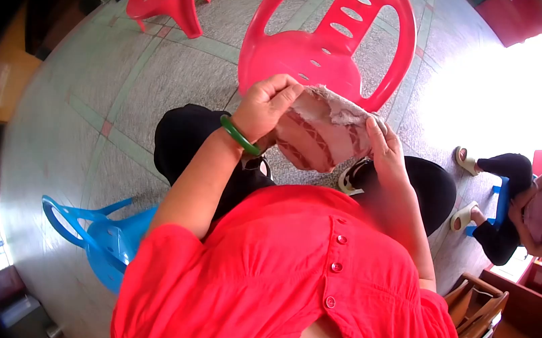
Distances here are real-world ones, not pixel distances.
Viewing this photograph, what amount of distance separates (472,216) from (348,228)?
109.0cm

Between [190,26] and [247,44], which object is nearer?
[247,44]

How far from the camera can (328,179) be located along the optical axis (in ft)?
2.58

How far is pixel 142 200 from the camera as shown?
78.6cm

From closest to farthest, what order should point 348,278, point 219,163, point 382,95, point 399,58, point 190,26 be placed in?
point 348,278
point 219,163
point 399,58
point 382,95
point 190,26

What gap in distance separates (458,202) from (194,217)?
127.3cm

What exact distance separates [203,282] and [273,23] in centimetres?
101.2

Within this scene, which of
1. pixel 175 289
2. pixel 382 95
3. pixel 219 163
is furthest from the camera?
pixel 382 95

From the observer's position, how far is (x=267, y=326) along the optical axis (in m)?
0.14

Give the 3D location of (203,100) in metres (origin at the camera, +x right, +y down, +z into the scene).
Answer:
(-0.284, -0.285, 0.798)

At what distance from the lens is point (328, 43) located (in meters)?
0.54

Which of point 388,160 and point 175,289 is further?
point 388,160

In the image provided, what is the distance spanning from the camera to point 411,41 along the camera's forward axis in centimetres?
34.1

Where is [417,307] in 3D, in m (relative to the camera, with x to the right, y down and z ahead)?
(0.164, 0.156, 0.149)

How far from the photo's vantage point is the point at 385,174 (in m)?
0.29

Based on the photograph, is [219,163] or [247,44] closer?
[219,163]

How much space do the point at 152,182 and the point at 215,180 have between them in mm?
663

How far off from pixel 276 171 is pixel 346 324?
67.0 centimetres

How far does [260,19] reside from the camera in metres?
0.47

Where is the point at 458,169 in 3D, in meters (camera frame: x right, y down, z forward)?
(1.026, -0.014, 0.790)

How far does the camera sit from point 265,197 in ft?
1.11

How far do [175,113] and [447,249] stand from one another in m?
1.39

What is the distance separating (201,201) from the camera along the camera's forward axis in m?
0.29
